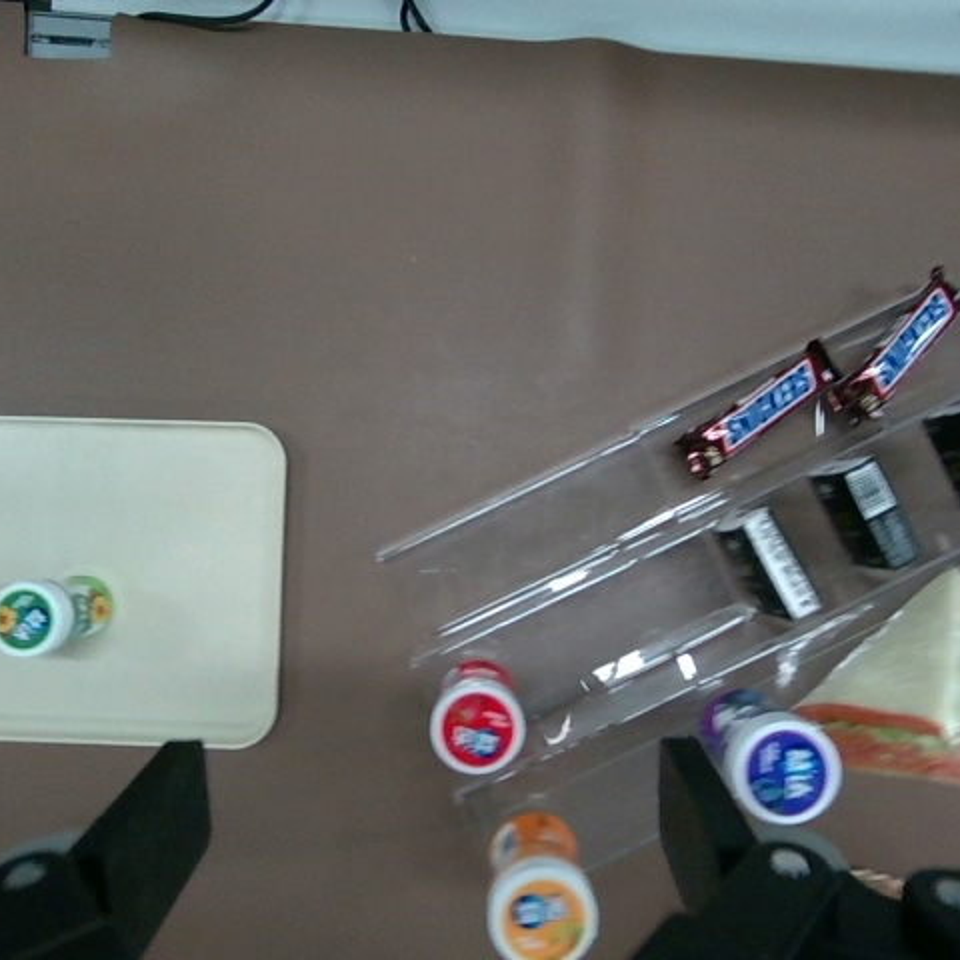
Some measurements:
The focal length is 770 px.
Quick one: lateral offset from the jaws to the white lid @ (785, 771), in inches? right 6.5 in
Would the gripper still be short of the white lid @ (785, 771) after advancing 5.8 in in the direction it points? yes
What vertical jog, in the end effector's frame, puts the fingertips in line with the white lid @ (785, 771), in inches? down 5.1 in
